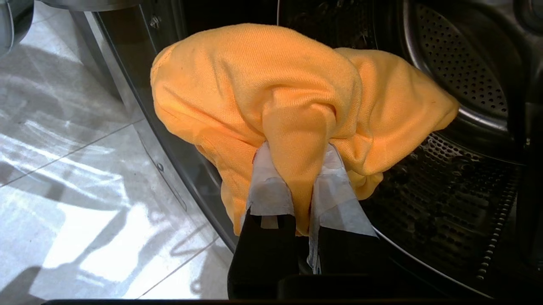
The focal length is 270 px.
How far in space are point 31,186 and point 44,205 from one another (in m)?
0.048

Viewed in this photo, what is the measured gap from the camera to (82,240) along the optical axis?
1.792 ft

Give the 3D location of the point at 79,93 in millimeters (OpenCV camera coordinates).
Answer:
(-456, -144, 636)

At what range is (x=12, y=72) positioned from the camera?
605 mm

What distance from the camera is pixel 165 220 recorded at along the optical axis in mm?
606

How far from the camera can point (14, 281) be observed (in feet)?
1.624

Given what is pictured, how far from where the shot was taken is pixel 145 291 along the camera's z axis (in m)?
0.553

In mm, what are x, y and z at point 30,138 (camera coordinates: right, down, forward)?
(-519, -36, 576)

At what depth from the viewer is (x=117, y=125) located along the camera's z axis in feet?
2.097

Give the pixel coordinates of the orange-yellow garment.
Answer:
(263,89)

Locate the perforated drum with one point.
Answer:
[462,72]

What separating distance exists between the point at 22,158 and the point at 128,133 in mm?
205

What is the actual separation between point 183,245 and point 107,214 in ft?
0.567

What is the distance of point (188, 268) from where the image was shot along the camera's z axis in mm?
591

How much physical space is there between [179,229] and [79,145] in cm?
29.0

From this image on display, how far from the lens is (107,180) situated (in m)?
0.596
